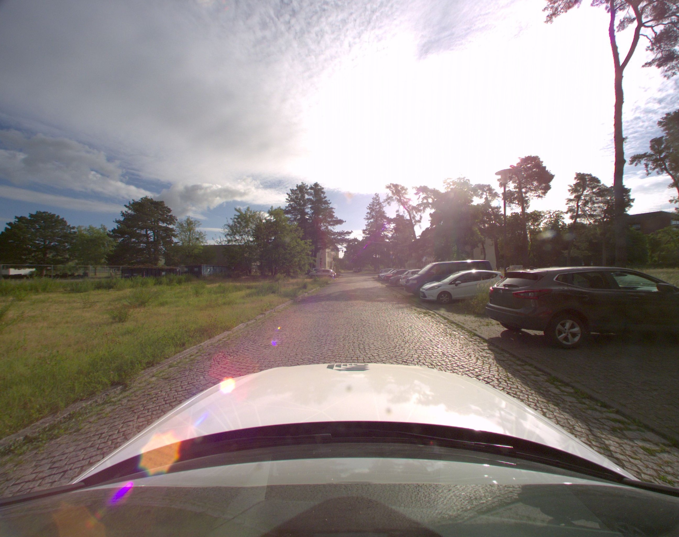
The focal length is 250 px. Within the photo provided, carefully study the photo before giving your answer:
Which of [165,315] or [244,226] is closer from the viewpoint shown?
[165,315]

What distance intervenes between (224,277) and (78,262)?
191 ft

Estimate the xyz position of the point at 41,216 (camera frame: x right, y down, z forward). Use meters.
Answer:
(-75.79, -12.33, 63.56)

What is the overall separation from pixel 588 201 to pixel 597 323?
68788 millimetres

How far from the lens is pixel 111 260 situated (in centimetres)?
5371

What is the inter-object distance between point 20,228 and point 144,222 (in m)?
27.5

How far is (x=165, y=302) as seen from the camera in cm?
1089

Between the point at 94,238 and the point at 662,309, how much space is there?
8819 centimetres

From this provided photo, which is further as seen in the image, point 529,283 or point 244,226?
point 244,226

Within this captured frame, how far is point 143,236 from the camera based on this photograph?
195ft

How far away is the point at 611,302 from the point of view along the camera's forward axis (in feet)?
16.3

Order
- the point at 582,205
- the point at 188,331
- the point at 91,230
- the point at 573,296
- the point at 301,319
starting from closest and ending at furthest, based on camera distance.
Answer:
the point at 573,296 → the point at 188,331 → the point at 301,319 → the point at 582,205 → the point at 91,230

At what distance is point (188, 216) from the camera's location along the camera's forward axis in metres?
64.9

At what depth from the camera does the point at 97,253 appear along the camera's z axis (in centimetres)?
6113

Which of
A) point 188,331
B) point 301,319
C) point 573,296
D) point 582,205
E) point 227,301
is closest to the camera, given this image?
point 573,296

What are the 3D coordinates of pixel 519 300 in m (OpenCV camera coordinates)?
(3.70, 0.70, 5.37)

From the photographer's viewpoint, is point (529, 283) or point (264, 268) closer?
point (529, 283)

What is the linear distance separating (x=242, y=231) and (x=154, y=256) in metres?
45.5

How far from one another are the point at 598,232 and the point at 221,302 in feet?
238

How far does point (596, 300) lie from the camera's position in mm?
4985

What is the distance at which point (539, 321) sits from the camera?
5.03m

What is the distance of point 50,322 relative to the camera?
24.4 ft

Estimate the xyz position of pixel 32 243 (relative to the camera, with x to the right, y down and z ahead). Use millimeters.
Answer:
(-73523, -5499, 59924)
